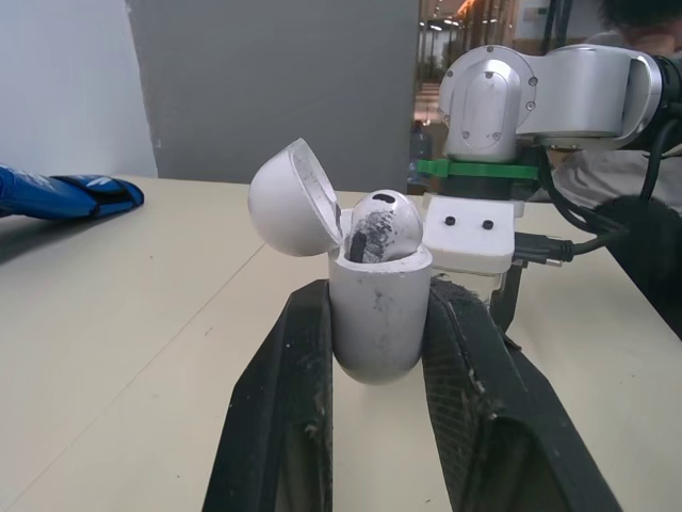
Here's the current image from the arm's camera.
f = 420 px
Looking through the camera, the spot at [617, 143] is about 22.9 cm away.
Relative to the camera, the spot at [352, 368] sits at a depth of 8.3 cm.
Along the camera's viewing axis, the spot at [248, 284] is 39.0 cm out.
distance from the spot at [248, 284] to the spot at [286, 378] is roughly 33.4 cm
Looking through the camera, the spot at [286, 378] is about 6.4 cm away.
The photo places the spot at [149, 382] at a depth of 26.9 cm.
From the camera's viewpoint, the closer of the spot at [555, 126] and the spot at [281, 319] is the spot at [281, 319].
